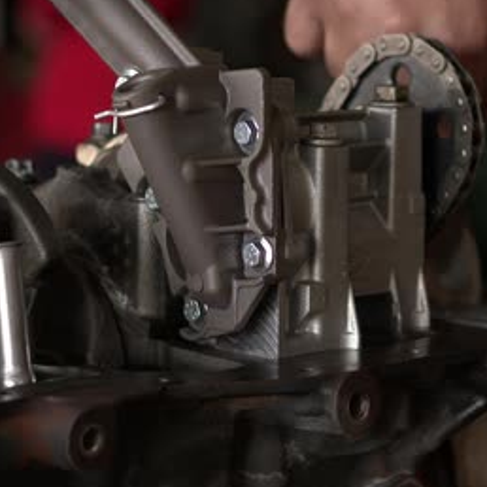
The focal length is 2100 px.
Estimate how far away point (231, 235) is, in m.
0.849
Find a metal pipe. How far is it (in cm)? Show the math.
Position in the image: (10, 314)
Edges: (2, 242), (16, 386)
Span in the image = √((16 - 2)² + (386 - 242)²) = 145 px
Physical span ≈ 5.5 cm
Distance from the camera = focal length × physical span / span in the image = 2100 × 5.5 / 145 = 79.7 cm
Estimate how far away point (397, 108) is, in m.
0.898
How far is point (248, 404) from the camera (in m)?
0.823
